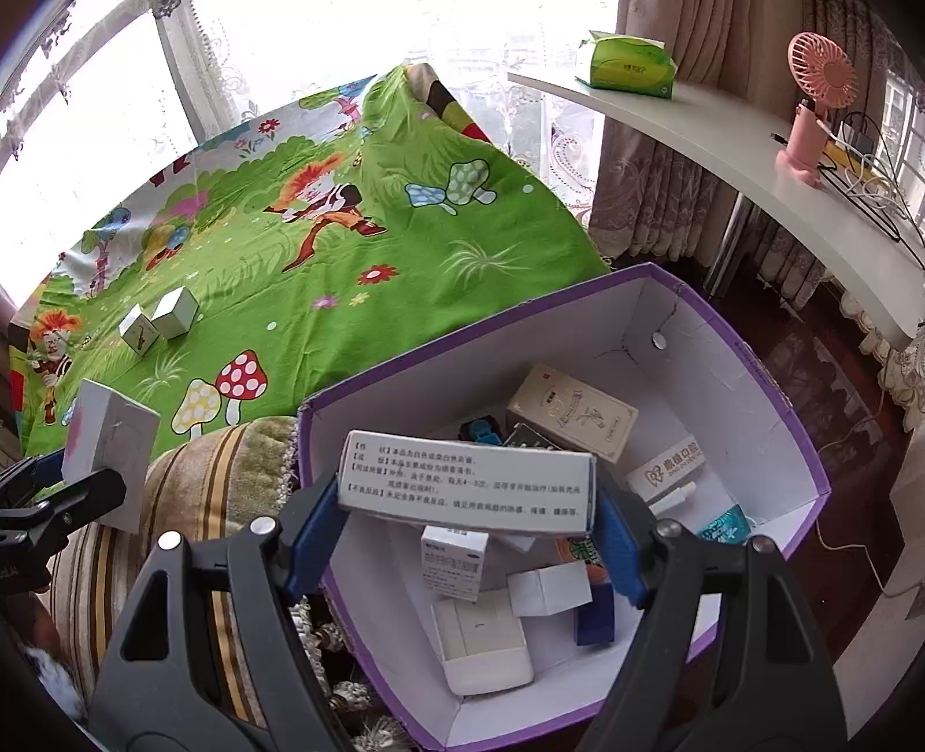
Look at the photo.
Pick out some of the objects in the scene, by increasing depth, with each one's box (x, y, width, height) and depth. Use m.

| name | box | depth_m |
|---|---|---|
| small white box | [339, 430, 256, 105] | 0.093 |
| small white box | [507, 561, 85, 56] | 0.192 |
| dark blue box | [574, 582, 41, 64] | 0.192 |
| small white box | [421, 526, 68, 76] | 0.198 |
| teal packet | [697, 504, 54, 41] | 0.204 |
| small white box | [431, 589, 103, 107] | 0.204 |
| small white box | [493, 534, 43, 20] | 0.227 |
| white tube | [649, 482, 47, 36] | 0.242 |
| small white box | [626, 435, 79, 67] | 0.257 |
| small white box | [508, 363, 130, 101] | 0.262 |
| small white box | [151, 286, 47, 53] | 0.278 |
| purple-edged white storage box | [299, 264, 531, 488] | 0.319 |
| green cartoon bedsheet | [21, 68, 584, 386] | 0.349 |

